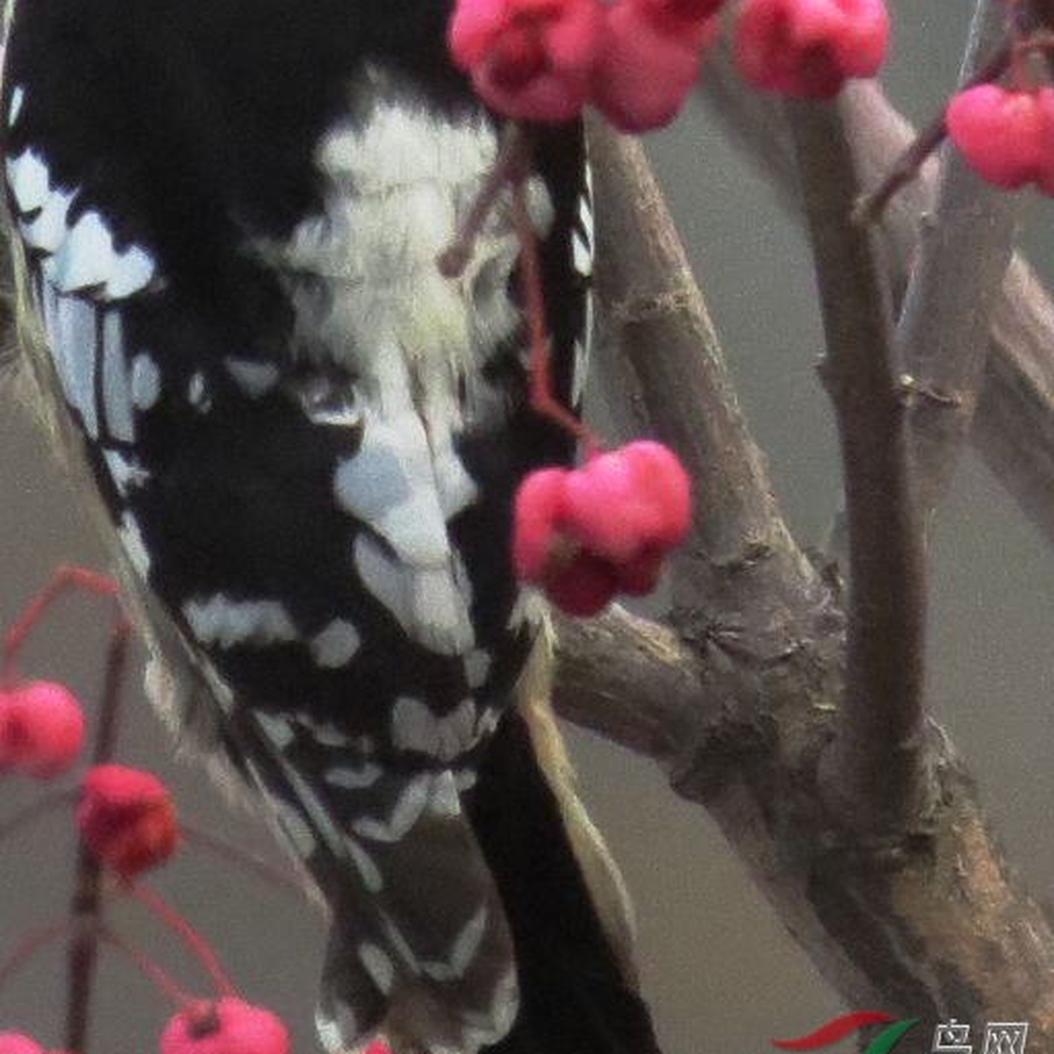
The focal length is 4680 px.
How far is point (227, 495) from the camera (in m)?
0.416
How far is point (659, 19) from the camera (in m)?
0.312
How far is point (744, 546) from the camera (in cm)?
41.2
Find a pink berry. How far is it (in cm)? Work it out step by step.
Pixel: (602, 525)
Edges: (519, 577), (686, 470)
Size in pixels = sqrt((686 - 519)**2 + (577 - 470)**2) = 198 px
Actual size ~ 1.4 cm
Depth = focal length * actual size / size in pixels = 4680 * 1.4 / 198 = 33.1 cm
